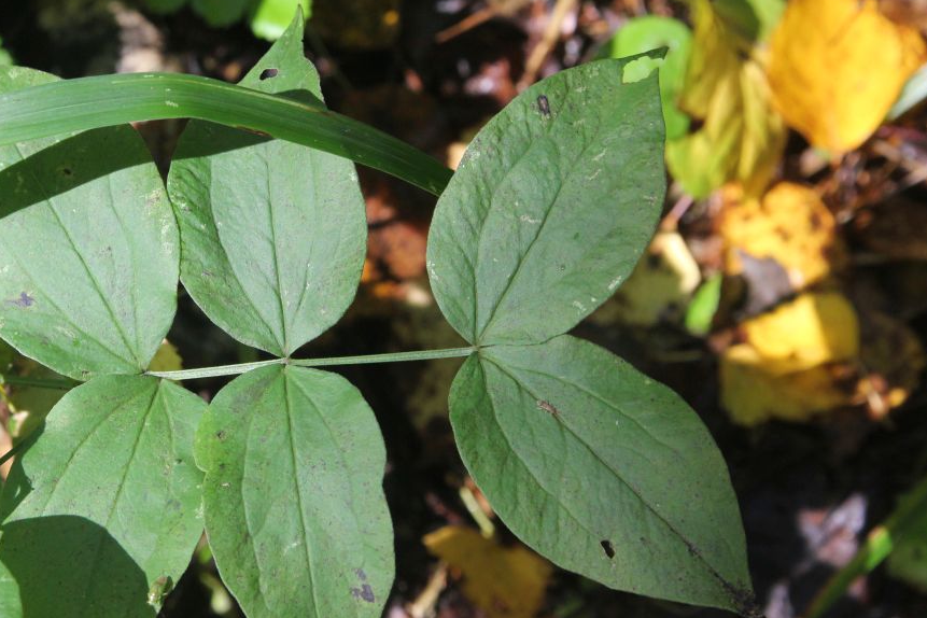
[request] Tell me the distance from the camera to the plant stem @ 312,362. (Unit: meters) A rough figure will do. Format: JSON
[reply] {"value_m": 0.19}
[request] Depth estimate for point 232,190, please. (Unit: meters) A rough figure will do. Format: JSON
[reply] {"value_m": 0.20}
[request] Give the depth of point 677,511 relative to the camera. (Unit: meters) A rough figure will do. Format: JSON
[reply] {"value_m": 0.18}
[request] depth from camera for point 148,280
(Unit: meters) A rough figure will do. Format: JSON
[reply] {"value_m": 0.19}
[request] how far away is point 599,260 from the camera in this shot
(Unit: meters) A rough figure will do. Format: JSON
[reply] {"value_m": 0.19}
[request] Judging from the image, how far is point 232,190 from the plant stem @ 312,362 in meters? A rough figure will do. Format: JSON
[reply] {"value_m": 0.03}
